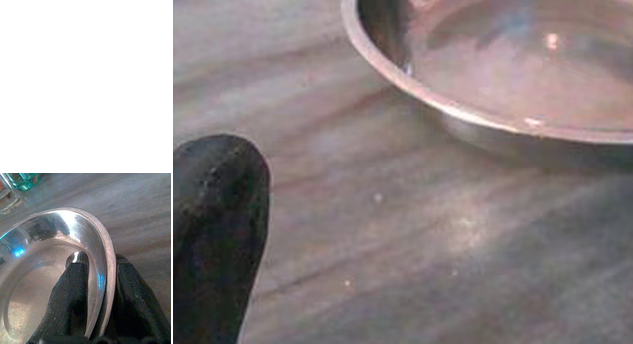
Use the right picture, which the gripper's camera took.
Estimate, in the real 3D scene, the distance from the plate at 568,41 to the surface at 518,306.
~12.9 centimetres
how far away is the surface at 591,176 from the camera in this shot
~19.4 centimetres
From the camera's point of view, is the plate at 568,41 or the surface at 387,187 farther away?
the plate at 568,41
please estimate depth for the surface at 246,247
~9.3 centimetres
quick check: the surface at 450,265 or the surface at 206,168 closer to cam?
the surface at 206,168
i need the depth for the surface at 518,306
~16.0 centimetres
